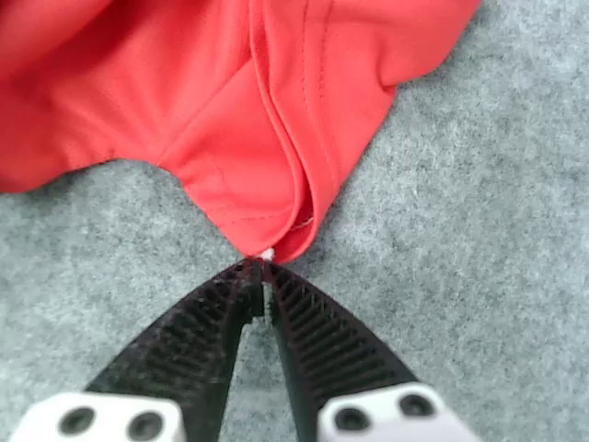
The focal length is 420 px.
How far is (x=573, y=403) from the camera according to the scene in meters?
0.152

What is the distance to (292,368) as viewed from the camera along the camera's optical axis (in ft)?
0.290

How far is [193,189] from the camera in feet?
0.433

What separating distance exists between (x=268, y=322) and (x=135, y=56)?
91 mm

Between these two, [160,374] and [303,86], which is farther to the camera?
[303,86]

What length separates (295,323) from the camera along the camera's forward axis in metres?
0.100

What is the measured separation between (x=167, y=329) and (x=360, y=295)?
69mm

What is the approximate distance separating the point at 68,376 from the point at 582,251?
0.181 m

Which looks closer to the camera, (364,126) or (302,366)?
(302,366)

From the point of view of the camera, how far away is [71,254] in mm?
130

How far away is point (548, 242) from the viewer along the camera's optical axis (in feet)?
0.499

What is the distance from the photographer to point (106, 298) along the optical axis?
5.17 inches

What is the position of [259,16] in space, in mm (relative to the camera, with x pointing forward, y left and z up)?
(121, 8, 57)

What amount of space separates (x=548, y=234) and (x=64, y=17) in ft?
0.552

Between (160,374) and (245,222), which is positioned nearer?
(160,374)

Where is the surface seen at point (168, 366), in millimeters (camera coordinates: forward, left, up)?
(85, 25, -31)

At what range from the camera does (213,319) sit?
100mm
